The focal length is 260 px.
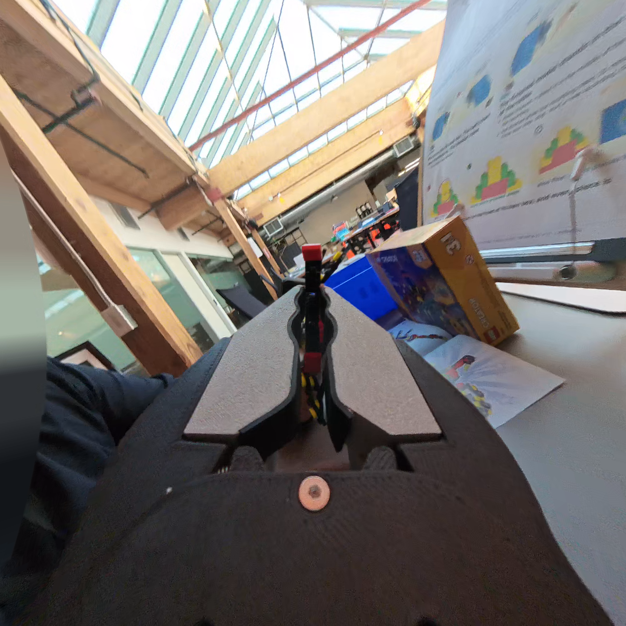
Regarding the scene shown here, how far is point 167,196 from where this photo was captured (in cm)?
493.0

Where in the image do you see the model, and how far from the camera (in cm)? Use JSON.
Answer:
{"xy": [311, 325], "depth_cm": 14.1}

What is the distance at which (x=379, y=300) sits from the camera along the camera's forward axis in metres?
0.526

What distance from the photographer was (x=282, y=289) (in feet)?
1.218

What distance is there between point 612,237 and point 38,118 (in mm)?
4184

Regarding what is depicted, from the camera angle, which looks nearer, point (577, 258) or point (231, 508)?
point (231, 508)

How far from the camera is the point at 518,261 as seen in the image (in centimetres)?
26.0

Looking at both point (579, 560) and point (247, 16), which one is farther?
point (247, 16)

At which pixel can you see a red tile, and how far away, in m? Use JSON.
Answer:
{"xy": [311, 252], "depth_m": 0.124}

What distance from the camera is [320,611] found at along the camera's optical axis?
1.47 inches

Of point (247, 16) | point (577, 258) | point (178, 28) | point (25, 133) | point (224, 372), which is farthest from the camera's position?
point (247, 16)

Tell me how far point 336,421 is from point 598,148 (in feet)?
0.930

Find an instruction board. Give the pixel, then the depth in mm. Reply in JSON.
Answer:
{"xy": [528, 118], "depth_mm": 245}

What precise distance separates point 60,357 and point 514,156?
136.6 centimetres

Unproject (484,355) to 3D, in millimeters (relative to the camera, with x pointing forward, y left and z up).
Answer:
(264, -173, -43)

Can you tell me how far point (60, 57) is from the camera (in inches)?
82.32

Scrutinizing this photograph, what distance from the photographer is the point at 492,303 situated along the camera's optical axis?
10.70 inches

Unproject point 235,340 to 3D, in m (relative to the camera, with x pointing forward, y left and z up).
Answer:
(0.094, 0.028, -0.010)

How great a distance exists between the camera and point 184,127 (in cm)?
478.4

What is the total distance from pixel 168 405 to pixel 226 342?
28 mm

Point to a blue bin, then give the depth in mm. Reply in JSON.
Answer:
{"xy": [359, 288], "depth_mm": 515}
